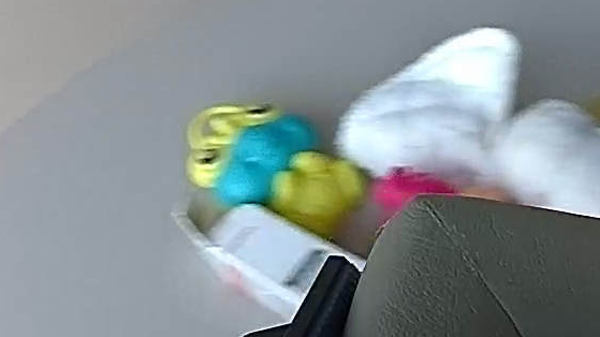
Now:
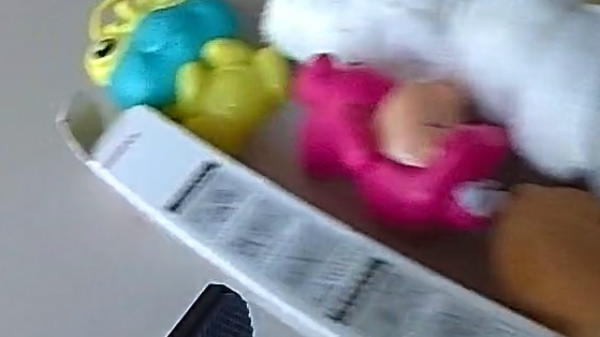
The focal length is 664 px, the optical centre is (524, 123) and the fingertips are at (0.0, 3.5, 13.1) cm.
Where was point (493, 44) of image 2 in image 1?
[530, 160]
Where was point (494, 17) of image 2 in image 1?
[530, 140]
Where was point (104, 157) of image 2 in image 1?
[226, 244]
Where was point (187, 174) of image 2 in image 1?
[299, 257]
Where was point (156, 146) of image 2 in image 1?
[272, 236]
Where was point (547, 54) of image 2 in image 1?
[572, 167]
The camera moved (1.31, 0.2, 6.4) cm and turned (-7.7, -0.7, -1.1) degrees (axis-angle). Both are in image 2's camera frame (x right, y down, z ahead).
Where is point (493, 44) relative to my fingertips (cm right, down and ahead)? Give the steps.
Same point in image 1: (530, 160)
Lens distortion: small
Corrected for the turn = (530, 160) rotated by (7.7, 0.7, 1.1) degrees = (538, 71)
Shift in x = 538 - 493 = 45 px
Pixels from centre = 538 - 524 = 14 px
Depth = (focal length · move right - pixels from centre · move ahead) / shift = (664 · 1.31 - 14 · 6.4) / 45 = (869.84 - 89.6) / 45 = 780.24 / 45 = 17.3 cm
Right of the camera = (x - centre x) · depth / focal length = (493 - 524) · 17.3 / 664 = -0.8 cm
Down from the camera = (y - centre y) · depth / focal length = (44 - 123) · 17.3 / 664 = -2.1 cm
Offset = (right, down, depth) - fingertips = (-0.8, -2.1, 17.3) - (0.0, 3.5, 13.1) = (-0.8, -5.6, 4.2) cm
Is that point where the fingertips would close? no
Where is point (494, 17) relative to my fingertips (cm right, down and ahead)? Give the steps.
Same point in image 1: (530, 140)
Lens distortion: small
Corrected for the turn = (530, 140) rotated by (7.7, 0.7, 1.1) degrees = (539, 51)
Shift in x = 539 - 494 = 45 px
Pixels from centre = 539 - 524 = 15 px
Depth = (focal length · move right - pixels from centre · move ahead) / shift = (664 · 1.31 - 15 · 6.4) / 45 = (869.84 - 96) / 45 = 773.84 / 45 = 17.2 cm
Right of the camera = (x - centre x) · depth / focal length = (494 - 524) · 17.2 / 664 = -0.8 cm
Down from the camera = (y - centre y) · depth / focal length = (17 - 123) · 17.2 / 664 = -2.7 cm
Offset = (right, down, depth) - fingertips = (-0.8, -2.7, 17.2) - (0.0, 3.5, 13.1) = (-0.8, -6.2, 4.1) cm
Is that point where the fingertips would close? no
